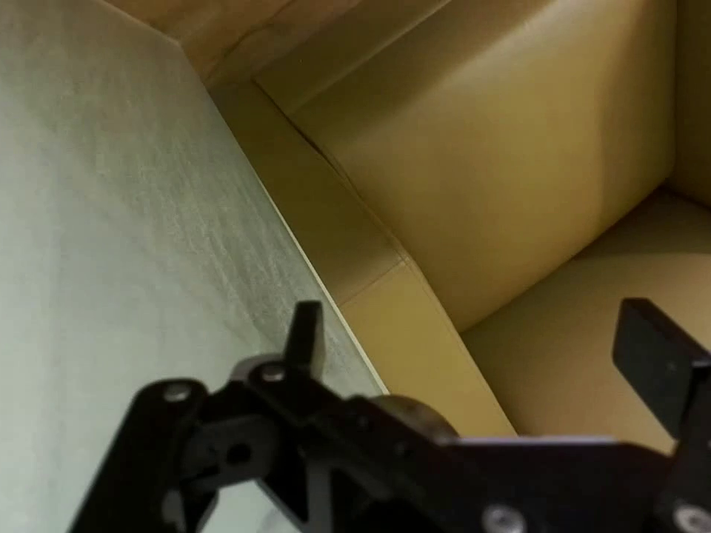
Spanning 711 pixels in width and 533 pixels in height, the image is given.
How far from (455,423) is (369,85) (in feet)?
1.401

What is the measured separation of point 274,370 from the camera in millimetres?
116

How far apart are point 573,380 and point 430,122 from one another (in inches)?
19.14

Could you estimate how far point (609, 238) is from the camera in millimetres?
977

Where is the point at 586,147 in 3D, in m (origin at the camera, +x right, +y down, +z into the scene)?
(0.345, -0.177, 0.798)

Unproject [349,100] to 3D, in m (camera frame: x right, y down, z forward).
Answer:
(-0.007, -0.210, 0.687)

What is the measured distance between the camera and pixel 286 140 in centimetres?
69.5

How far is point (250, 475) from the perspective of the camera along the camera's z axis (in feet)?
0.384

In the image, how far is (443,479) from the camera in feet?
0.250

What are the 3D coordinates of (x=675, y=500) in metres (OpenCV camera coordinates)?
(0.043, 0.031, 0.071)

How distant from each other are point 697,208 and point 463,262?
18.54 inches

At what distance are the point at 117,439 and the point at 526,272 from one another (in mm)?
871

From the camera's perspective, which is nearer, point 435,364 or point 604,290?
point 435,364

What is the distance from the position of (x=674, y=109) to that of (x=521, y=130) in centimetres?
31.2

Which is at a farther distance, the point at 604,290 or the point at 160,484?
the point at 604,290

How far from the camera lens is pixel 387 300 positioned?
48.5cm

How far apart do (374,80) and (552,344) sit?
1.736ft

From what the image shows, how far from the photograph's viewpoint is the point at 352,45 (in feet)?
2.499

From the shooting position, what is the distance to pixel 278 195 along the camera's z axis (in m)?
0.608

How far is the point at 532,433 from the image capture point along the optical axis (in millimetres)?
845

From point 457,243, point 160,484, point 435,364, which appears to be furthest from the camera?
point 457,243

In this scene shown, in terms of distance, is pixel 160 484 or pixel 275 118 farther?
pixel 275 118

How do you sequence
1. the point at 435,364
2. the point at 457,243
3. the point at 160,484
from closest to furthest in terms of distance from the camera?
the point at 160,484 < the point at 435,364 < the point at 457,243
